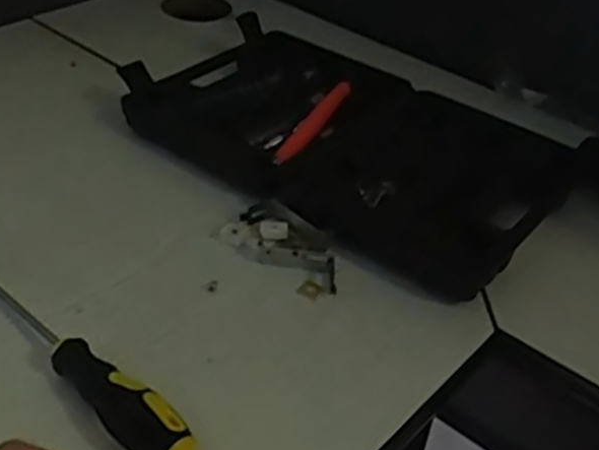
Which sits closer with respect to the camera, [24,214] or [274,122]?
[24,214]

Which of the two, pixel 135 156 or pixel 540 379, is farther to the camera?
pixel 135 156

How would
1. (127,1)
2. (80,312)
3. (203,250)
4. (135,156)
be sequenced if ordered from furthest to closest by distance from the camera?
(127,1)
(135,156)
(203,250)
(80,312)

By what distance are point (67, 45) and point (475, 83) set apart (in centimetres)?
41.1

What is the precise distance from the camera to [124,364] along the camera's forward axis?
444 millimetres

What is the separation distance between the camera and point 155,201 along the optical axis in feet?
1.846

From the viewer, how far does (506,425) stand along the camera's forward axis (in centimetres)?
54.9

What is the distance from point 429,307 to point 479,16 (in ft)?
1.113

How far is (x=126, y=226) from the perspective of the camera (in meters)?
0.539

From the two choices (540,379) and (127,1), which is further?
(127,1)

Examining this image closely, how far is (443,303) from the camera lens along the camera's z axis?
19.65 inches

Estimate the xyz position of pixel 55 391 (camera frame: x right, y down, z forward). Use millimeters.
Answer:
(-136, 93, 419)

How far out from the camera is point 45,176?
575 mm

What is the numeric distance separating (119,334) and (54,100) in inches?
11.40

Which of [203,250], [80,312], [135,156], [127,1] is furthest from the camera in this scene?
[127,1]

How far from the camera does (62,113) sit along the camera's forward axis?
0.647 metres

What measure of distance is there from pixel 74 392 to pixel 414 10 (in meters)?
0.555

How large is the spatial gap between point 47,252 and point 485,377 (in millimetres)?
312

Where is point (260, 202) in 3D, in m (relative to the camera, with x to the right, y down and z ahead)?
(-0.029, -0.016, 0.560)

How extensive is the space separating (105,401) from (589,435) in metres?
0.306

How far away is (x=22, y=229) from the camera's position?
52.5 cm

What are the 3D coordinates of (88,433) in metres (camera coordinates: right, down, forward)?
(-0.112, 0.111, 0.400)

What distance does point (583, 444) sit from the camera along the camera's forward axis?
1.642 ft
